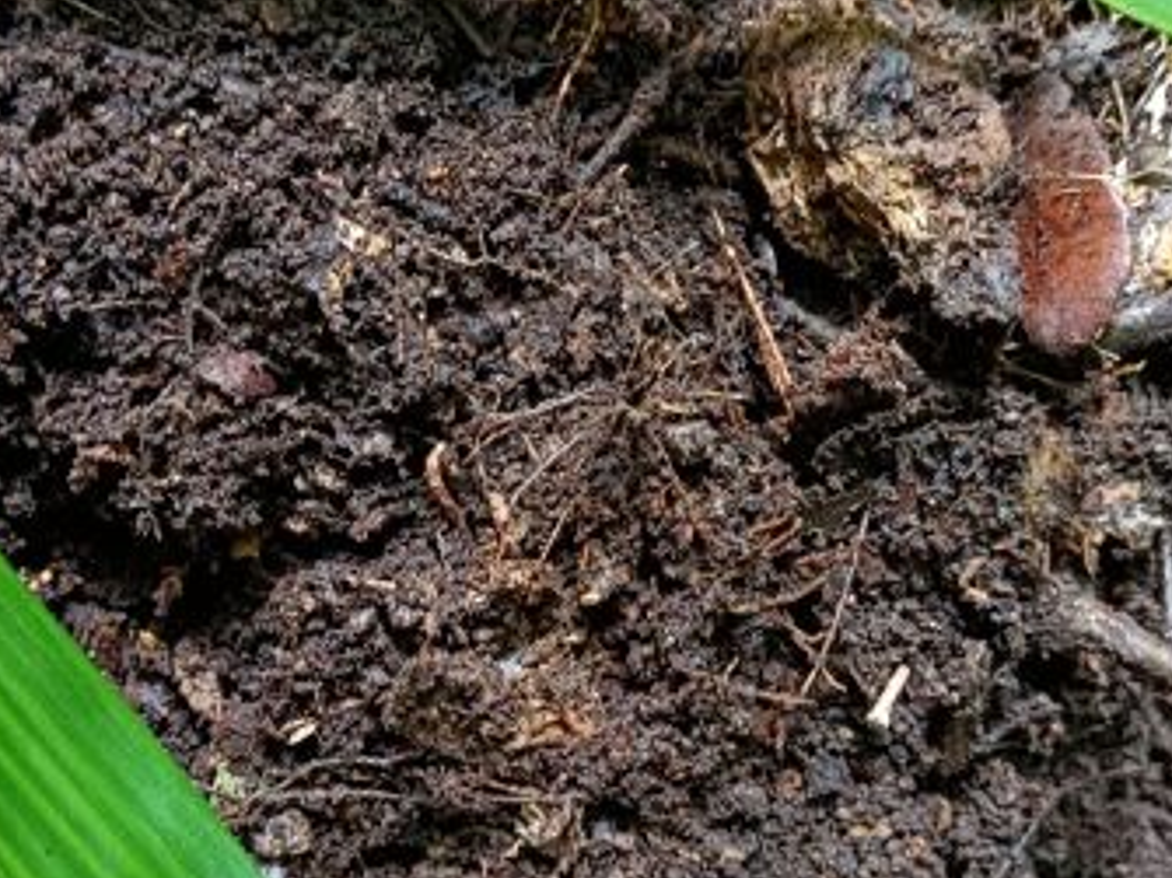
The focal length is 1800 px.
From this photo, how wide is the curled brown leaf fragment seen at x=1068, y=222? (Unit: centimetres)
1.5 cm
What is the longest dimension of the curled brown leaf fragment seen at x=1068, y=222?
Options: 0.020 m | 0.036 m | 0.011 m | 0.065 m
0.036 m
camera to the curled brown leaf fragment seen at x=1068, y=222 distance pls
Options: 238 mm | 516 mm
238 mm
